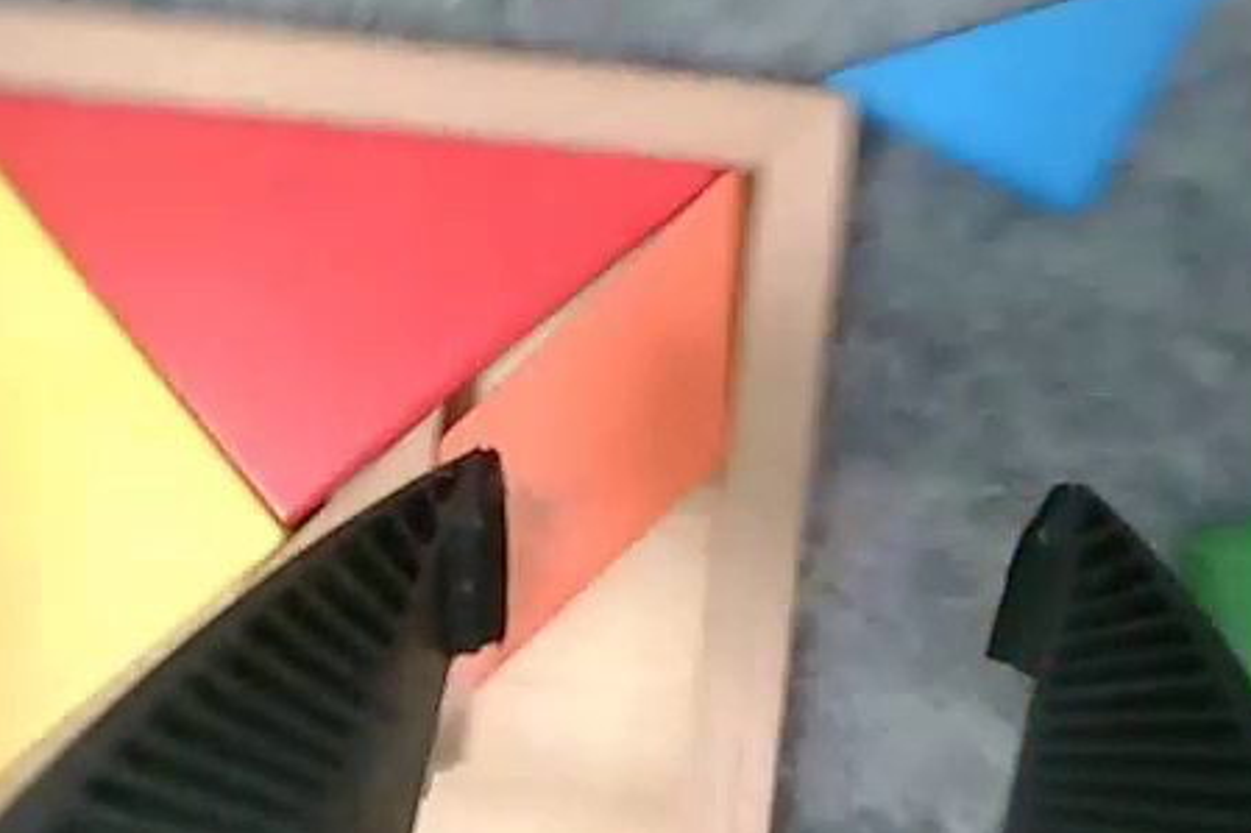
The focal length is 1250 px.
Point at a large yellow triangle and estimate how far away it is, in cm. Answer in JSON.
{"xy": [20, 433], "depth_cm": 15.4}
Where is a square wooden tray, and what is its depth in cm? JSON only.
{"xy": [792, 324], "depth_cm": 15.1}
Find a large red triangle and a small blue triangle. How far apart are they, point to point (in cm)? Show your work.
Large red triangle: pixel (310, 252), depth: about 15.3 cm
Small blue triangle: pixel (1049, 82), depth: about 14.8 cm
Difference in the image plane: about 9.0 cm
Depth difference = 15.3 - 14.8 = 0.5 cm
Distance = sqrt(difference in the image plane^2 + depth difference^2) = sqrt(9.0^2 + 0.5^2) = 9.0 cm
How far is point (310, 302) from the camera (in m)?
0.15
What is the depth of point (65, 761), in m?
0.08
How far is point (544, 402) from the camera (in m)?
0.15
